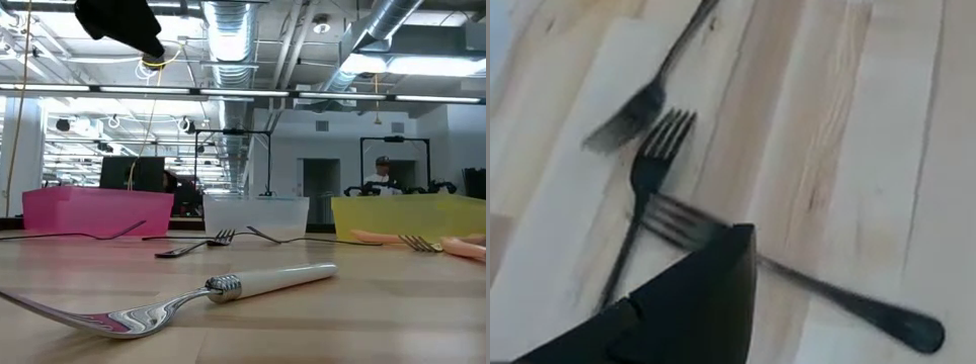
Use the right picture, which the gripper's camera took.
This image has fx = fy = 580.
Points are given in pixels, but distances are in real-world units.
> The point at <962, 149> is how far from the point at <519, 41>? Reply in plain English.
That's roughly 12 in.
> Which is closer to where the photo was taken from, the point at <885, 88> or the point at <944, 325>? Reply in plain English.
The point at <944, 325>, I think.
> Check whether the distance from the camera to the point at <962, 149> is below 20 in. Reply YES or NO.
YES
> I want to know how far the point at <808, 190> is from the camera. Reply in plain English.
It's roughly 12 in from the lens.
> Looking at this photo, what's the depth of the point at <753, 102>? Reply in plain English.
14 in from the camera.
